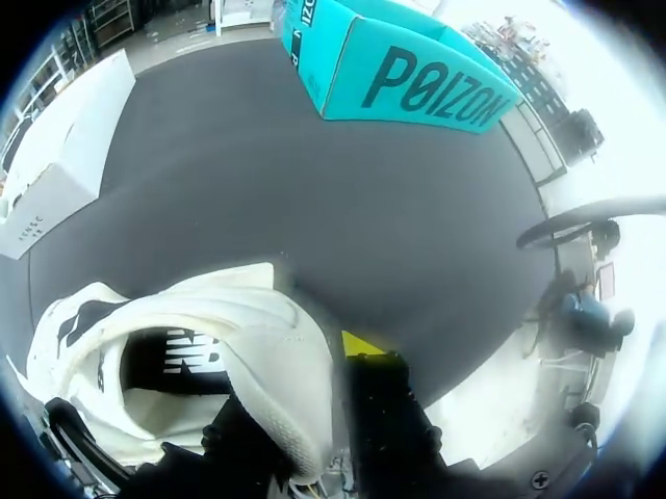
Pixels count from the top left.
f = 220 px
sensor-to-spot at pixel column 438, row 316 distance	231mm
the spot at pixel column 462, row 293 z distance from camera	247mm
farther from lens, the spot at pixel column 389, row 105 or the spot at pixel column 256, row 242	the spot at pixel column 389, row 105
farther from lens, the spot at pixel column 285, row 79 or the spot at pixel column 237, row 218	the spot at pixel column 285, row 79
